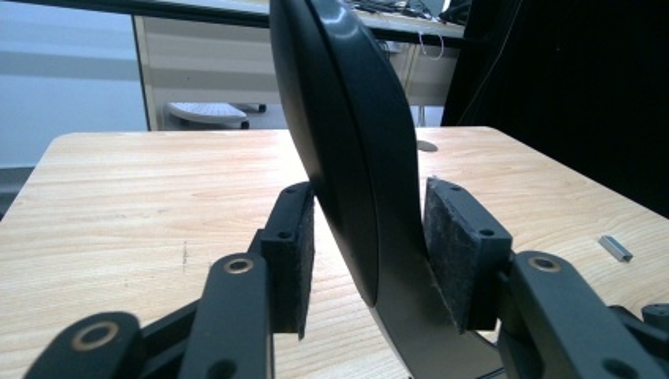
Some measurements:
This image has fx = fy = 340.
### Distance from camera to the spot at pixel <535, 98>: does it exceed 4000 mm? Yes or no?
No

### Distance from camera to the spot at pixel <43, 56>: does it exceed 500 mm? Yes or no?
Yes

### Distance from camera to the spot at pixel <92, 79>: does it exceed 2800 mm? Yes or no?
No

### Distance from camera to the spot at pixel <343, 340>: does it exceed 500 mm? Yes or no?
No

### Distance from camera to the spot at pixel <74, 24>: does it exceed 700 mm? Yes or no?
Yes

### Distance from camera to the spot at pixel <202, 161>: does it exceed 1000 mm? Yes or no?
No

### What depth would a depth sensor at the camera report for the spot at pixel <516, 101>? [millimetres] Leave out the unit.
1526

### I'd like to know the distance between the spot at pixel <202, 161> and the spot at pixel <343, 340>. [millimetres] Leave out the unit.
303

